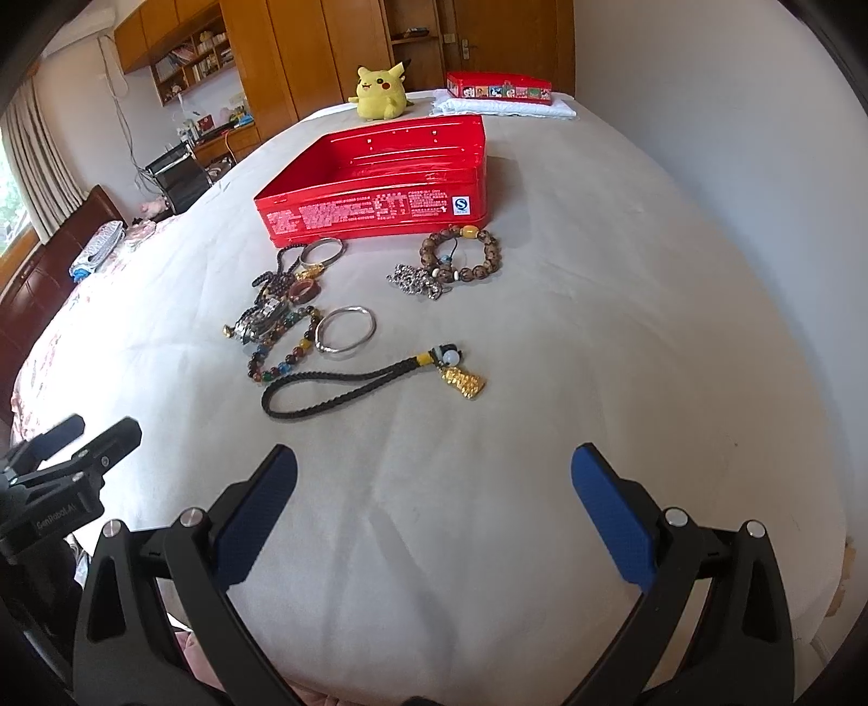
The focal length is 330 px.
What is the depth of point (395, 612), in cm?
12.8
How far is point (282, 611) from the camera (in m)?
0.13
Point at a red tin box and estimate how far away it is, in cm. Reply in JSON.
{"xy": [393, 177], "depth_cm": 26.8}
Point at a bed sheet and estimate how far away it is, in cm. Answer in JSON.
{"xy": [435, 557], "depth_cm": 14.5}
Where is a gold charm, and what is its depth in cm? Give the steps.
Location: (468, 383)
Endpoints: (441, 375), (481, 390)
Span in pixels = sqrt((481 - 441)^2 + (390 - 375)^2) = 43 px
Actual span ≈ 2.6 cm
Distance = focal length * actual span / span in pixels = 330 * 2.6 / 43 = 20.0 cm
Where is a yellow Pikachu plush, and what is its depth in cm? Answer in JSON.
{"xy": [381, 96], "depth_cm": 61.1}
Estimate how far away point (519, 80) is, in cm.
58.9
